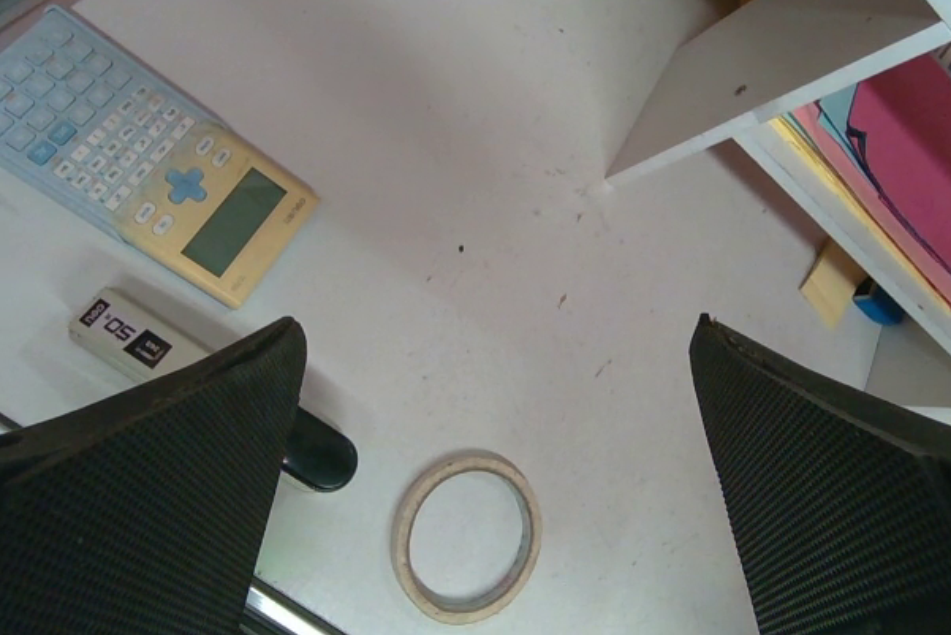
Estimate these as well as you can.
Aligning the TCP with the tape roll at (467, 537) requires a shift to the left.
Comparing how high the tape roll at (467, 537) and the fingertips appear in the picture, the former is lower.
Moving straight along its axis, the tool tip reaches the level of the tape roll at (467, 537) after 1 in.
